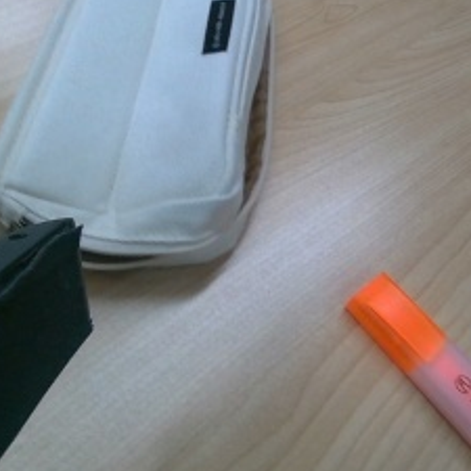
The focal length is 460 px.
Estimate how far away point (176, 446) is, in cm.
17.1
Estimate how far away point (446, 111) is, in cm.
28.0
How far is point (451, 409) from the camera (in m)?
0.185
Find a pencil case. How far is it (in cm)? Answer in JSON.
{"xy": [130, 149], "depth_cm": 20.3}
